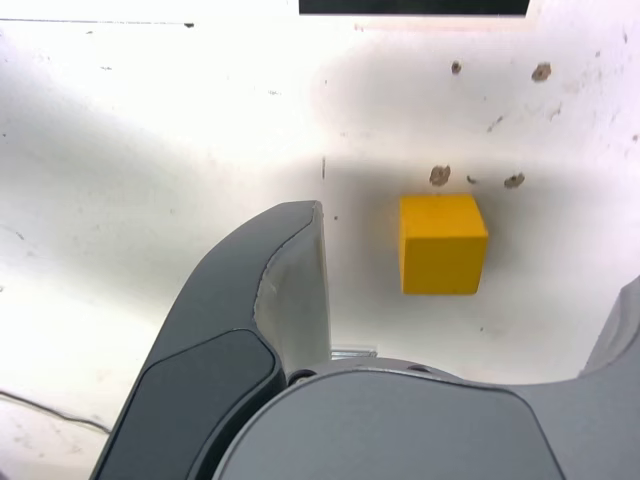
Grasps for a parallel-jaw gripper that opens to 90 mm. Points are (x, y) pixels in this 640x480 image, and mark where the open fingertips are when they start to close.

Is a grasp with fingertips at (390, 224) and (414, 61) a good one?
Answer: No

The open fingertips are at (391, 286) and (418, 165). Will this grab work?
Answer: Yes

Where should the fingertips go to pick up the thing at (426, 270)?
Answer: [[380, 235], [493, 234]]

